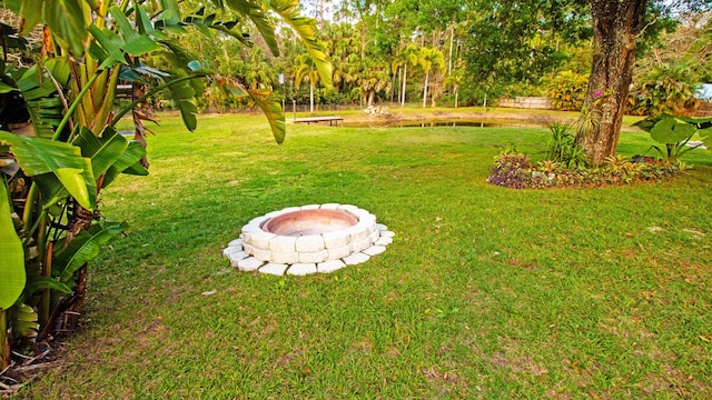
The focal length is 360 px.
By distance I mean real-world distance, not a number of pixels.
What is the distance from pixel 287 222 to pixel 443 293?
87.9 inches

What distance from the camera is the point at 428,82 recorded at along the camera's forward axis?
3469 centimetres

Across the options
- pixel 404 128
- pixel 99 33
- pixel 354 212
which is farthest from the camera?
pixel 404 128

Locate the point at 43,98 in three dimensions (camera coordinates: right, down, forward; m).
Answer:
(-1.91, -0.62, 2.19)

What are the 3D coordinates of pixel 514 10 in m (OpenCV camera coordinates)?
(3.21, -3.84, 7.24)

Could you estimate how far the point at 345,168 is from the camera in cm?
851

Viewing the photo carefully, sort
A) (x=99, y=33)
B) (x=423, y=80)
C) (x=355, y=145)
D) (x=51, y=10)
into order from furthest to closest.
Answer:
(x=423, y=80)
(x=355, y=145)
(x=99, y=33)
(x=51, y=10)

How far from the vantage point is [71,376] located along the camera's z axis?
7.57 feet

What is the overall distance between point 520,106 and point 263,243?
3169cm

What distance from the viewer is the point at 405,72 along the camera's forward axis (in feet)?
100

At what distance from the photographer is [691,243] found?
13.2 ft

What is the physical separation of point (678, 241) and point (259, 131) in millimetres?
14109

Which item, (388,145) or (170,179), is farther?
(388,145)

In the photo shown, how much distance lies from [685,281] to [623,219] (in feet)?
5.50

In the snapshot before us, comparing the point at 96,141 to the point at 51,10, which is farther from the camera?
the point at 96,141

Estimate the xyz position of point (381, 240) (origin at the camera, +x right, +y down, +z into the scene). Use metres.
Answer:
(0.30, 0.49, 4.32)

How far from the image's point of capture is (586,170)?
6383 millimetres

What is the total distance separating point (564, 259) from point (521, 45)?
18.3 ft

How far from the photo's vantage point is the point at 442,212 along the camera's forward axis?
527 cm

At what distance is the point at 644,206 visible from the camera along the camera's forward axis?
5.26 metres

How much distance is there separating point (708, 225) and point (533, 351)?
391cm

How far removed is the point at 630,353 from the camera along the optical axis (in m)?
2.44

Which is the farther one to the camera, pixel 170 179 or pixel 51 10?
pixel 170 179
